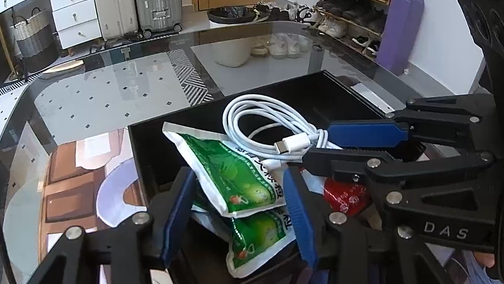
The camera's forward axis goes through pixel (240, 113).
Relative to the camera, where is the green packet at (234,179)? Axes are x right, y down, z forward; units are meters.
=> (-0.004, 0.038, 0.130)
